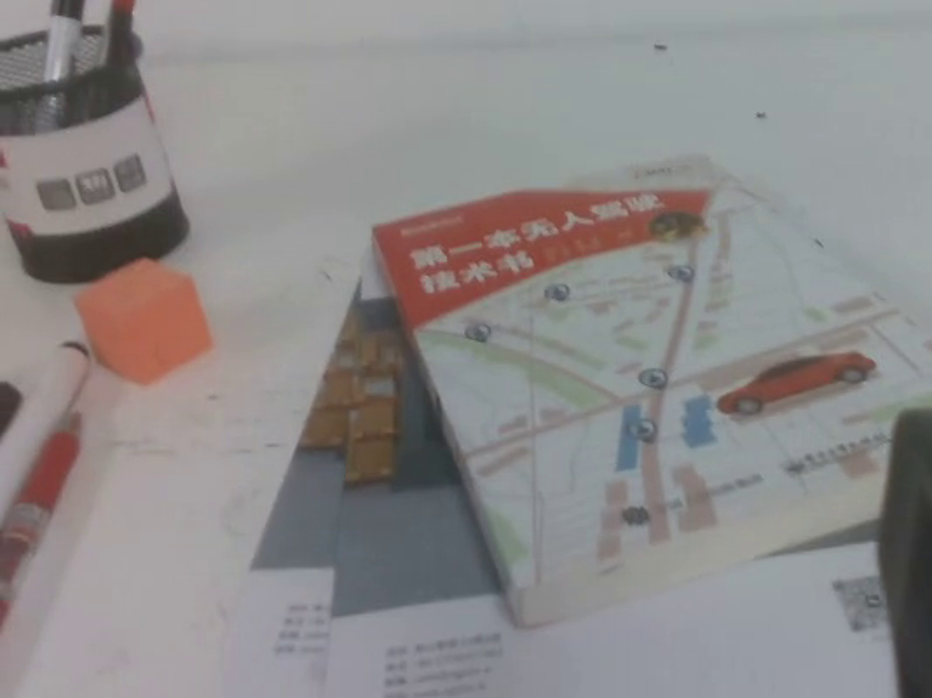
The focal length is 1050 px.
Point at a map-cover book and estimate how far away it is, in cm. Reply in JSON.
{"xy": [669, 384], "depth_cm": 39.6}
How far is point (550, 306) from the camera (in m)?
0.454
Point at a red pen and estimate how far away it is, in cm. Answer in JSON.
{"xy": [60, 463], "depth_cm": 39.6}
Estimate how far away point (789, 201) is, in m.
0.593
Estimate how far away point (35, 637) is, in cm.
33.1
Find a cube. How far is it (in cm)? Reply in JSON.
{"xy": [145, 323], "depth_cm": 43.9}
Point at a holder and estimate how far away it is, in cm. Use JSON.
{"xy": [91, 205], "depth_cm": 53.3}
